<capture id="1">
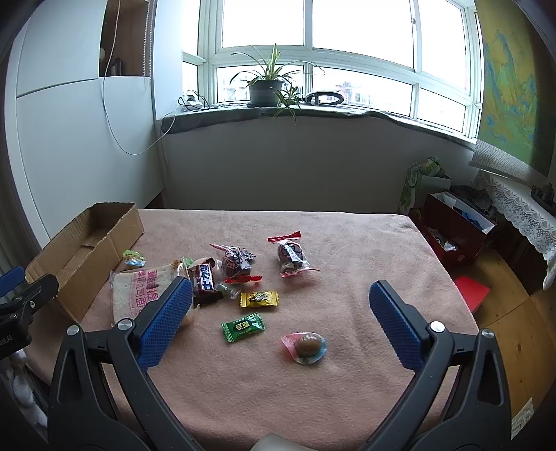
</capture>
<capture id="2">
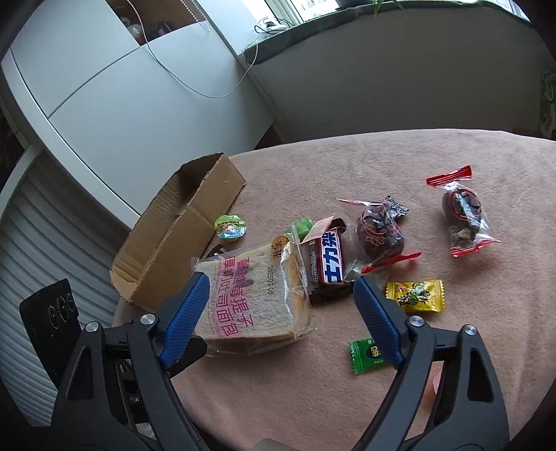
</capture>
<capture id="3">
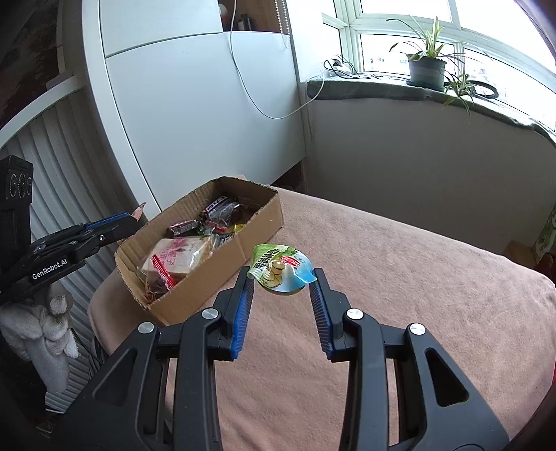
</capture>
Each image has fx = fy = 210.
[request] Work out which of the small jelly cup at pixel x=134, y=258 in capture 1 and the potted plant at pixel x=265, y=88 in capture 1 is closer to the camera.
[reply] small jelly cup
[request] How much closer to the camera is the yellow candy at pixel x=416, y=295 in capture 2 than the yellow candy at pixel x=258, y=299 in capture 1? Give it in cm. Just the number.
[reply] 12.7
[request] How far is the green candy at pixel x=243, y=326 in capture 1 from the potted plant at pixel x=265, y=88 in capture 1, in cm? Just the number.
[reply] 79.3
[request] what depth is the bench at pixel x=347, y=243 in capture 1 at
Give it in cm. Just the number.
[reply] 35.7
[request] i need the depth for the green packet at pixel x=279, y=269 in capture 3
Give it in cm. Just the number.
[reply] 10.7
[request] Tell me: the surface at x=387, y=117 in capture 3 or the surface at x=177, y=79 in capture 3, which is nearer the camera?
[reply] surface at x=177, y=79 in capture 3
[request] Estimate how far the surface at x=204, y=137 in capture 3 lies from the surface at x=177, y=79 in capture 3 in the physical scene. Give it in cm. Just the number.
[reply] 16.0
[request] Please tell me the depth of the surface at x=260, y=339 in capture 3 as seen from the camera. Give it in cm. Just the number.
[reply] 21.2
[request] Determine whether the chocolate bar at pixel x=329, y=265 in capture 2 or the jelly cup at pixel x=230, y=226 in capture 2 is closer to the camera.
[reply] chocolate bar
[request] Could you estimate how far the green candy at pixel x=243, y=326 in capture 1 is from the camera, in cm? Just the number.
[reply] 21.7
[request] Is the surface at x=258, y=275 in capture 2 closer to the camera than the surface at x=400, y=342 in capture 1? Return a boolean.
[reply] False
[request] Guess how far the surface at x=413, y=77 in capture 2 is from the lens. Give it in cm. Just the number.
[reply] 43.5
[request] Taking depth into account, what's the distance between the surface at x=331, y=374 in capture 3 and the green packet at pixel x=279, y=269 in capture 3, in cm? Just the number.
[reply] 15.5
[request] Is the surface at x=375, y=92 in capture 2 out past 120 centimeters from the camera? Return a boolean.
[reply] False
